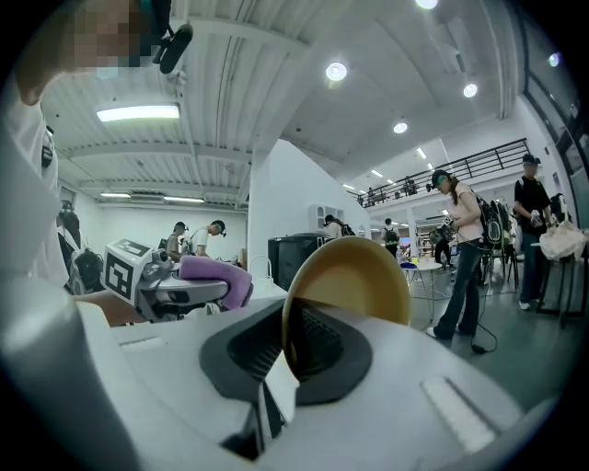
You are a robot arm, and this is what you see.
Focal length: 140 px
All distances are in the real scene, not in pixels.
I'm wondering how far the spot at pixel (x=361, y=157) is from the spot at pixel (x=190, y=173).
My estimate is 731.8cm.
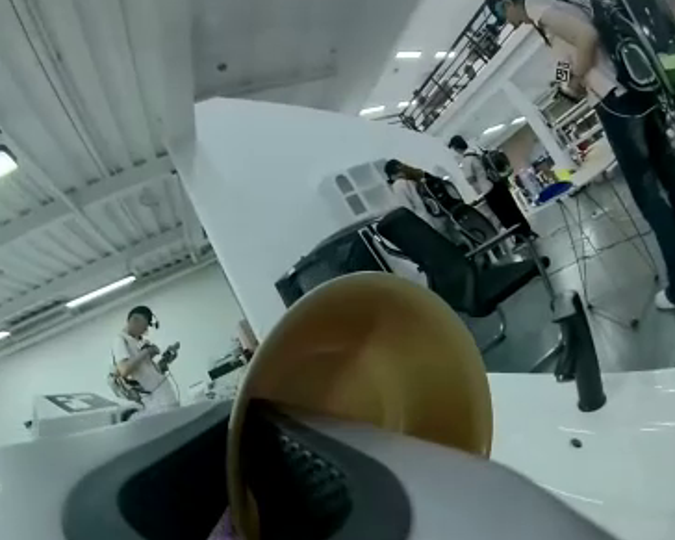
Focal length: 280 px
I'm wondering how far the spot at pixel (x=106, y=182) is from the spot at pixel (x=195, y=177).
My estimate is 101.7cm.
